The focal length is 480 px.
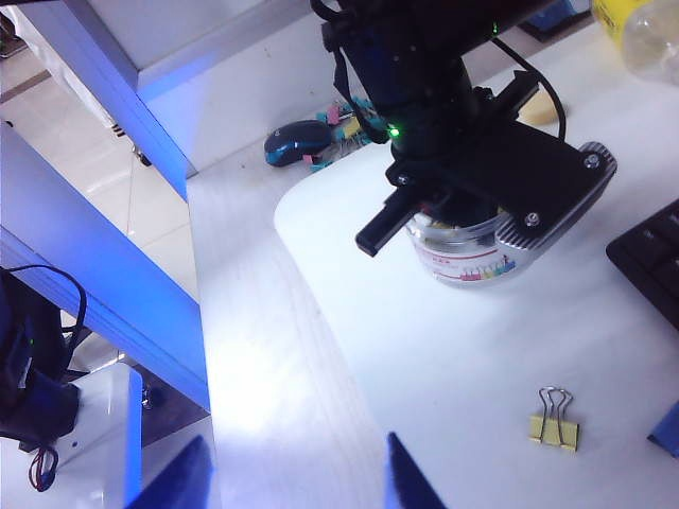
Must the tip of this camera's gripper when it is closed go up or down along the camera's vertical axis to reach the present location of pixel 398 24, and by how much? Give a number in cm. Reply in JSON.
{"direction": "up", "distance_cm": 14.3}

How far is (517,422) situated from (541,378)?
3.3cm

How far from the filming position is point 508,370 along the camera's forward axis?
31.9 cm

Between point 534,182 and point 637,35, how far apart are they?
0.285 m

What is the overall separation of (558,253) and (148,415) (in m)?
1.405

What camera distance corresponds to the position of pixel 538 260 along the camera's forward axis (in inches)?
14.16

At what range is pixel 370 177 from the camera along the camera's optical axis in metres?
0.495

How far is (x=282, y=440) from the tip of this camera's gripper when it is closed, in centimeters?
34.3

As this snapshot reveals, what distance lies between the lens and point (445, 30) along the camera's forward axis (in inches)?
8.88

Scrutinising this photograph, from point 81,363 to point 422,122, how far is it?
1.820m

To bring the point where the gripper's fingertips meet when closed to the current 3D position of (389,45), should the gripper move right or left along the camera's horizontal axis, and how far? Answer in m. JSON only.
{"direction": "right", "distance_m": 0.030}

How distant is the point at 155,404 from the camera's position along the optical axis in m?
1.454

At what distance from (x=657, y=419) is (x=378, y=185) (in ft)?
0.994

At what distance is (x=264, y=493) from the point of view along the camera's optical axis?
390 millimetres

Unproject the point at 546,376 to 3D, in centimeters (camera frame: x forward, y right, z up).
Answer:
(30.7, 12.7, -7.9)

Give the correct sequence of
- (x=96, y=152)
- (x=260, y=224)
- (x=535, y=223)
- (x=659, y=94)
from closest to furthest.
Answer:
(x=535, y=223), (x=659, y=94), (x=260, y=224), (x=96, y=152)

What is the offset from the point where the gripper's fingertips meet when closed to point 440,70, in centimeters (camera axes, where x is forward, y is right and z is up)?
(14.2, 5.6, 12.7)

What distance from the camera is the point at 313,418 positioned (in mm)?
414

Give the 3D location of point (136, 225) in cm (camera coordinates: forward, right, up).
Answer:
(215.2, -93.0, 12.3)

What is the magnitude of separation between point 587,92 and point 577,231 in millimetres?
170

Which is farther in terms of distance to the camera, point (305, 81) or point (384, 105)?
point (305, 81)

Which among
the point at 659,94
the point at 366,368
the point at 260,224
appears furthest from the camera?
the point at 260,224

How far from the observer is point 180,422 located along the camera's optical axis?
4.554 ft

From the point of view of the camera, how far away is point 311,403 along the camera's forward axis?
42.4 cm

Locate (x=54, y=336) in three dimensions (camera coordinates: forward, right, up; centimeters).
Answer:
(116.1, -69.7, -20.1)

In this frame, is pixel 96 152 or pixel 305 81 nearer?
pixel 305 81

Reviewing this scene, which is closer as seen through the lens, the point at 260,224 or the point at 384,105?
the point at 384,105
